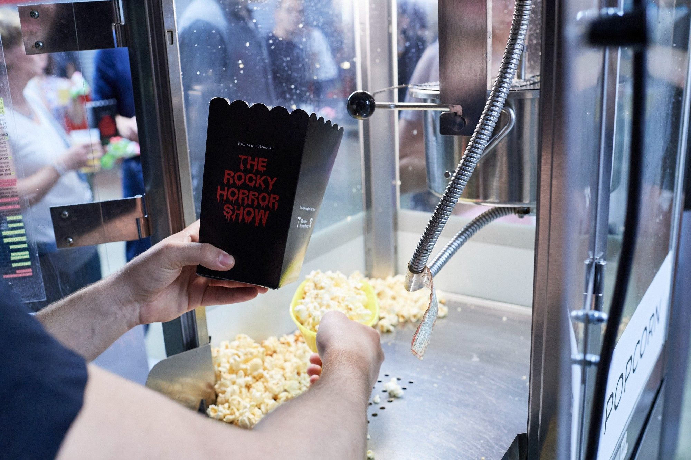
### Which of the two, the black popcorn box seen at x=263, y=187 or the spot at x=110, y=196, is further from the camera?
the spot at x=110, y=196

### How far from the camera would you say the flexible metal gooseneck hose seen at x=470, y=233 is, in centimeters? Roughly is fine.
approx. 109cm

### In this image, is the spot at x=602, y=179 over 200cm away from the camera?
no

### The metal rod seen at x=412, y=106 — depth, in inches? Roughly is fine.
approx. 38in

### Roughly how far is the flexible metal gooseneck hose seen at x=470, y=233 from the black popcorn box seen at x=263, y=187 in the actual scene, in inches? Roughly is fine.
approx. 12in

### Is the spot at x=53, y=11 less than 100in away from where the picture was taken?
yes

